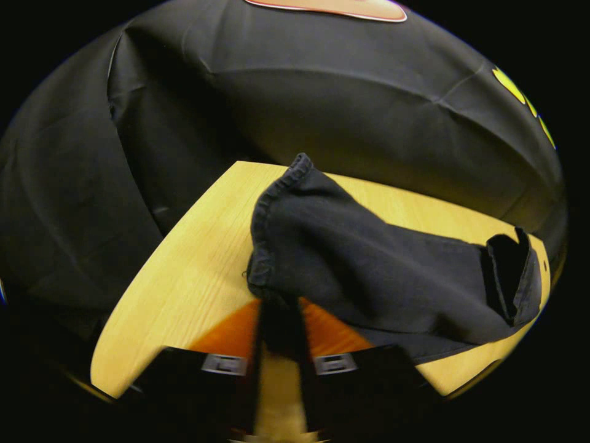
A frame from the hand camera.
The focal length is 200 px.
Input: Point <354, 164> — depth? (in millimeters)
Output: 292 mm
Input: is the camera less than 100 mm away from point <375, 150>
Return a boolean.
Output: false
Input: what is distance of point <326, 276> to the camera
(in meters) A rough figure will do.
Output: 0.15 m
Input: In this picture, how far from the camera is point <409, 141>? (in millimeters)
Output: 234 mm
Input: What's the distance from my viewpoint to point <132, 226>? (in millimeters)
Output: 308 mm
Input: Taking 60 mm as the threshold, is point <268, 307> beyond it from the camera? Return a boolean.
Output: true
